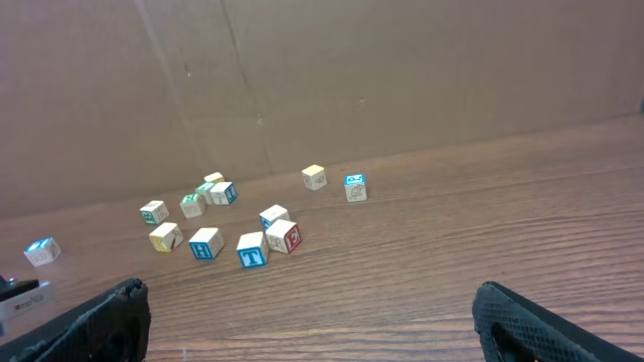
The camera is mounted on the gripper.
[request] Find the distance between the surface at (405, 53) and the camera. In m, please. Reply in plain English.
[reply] The camera is 0.541 metres from the surface at (405, 53).
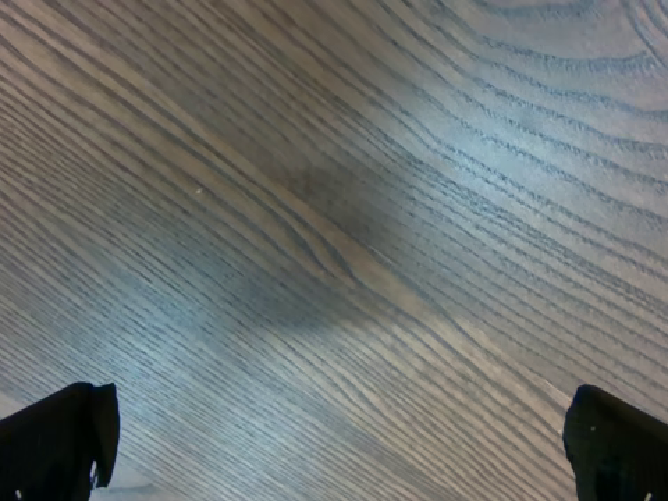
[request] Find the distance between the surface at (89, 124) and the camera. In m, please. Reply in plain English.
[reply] The camera is 0.176 metres from the surface at (89, 124).
